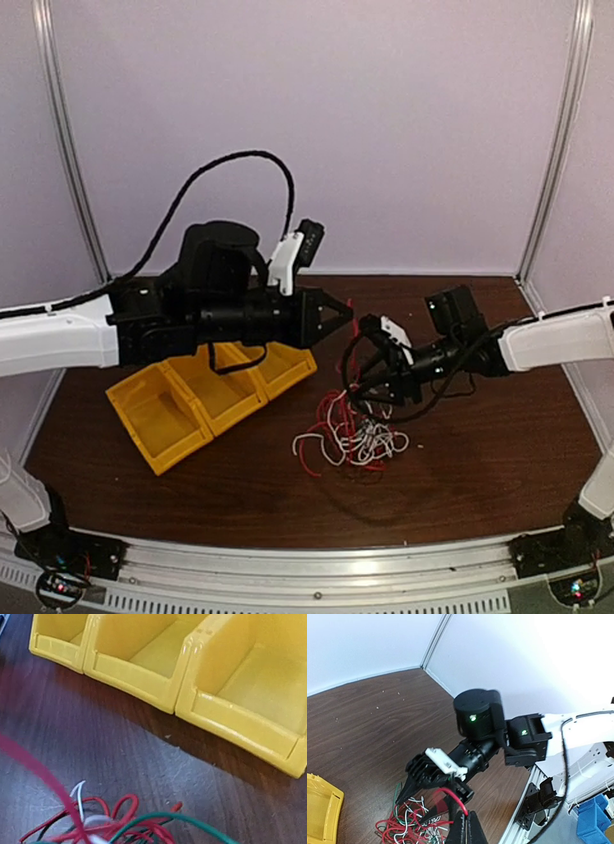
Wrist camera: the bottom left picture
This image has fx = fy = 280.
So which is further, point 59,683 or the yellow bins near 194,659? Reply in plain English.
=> Out of point 59,683 and the yellow bins near 194,659, the one further from the camera is point 59,683.
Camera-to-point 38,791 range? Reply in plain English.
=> The distance between the lens and point 38,791 is 0.247 m.
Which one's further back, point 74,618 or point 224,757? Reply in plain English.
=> Between point 74,618 and point 224,757, the more distant from the lens is point 74,618.
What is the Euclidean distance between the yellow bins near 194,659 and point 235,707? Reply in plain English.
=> Point 235,707 lies at a distance from the yellow bins near 194,659 of about 0.051 m.
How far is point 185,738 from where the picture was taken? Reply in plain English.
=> The distance between the camera and point 185,738 comes out to 0.262 m.
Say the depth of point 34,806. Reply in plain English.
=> Point 34,806 sits 0.237 m from the camera.
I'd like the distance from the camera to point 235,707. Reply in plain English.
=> From the viewpoint of this photo, point 235,707 is 0.220 m away.
